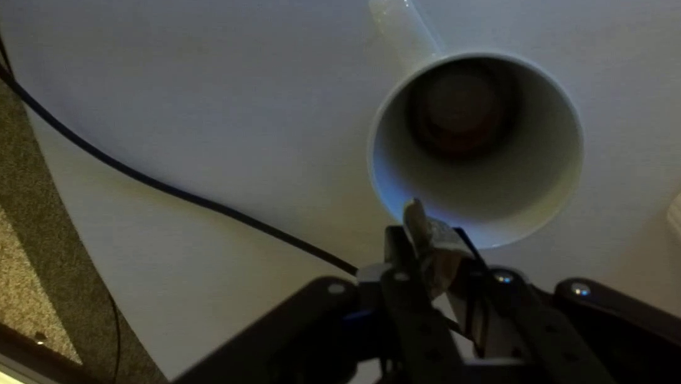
Check: the surface at column 361, row 84 nearer than 20 cm to camera? (Y/N)
Answer: N
closest to cam between the surface at column 48, row 359 and the mug located at column 503, row 182? Reply in plain English.
Answer: That's the mug located at column 503, row 182.
How far does the surface at column 98, row 308 lie from the point of view of this shot? Round it. Reply in plain English.
Answer: It's about 147 cm away.
Depth estimate for the surface at column 371, row 259, please. Round it. Reply in plain English.
Answer: Around 33 cm.
need distance the mug located at column 503, row 182 to the surface at column 361, row 84
Round it. Reply in plain English.
Answer: Around 11 cm.
Next: the surface at column 55, row 288 or the surface at column 248, row 36, which is closer to the camera? Reply in plain English.
Answer: Should be the surface at column 248, row 36.
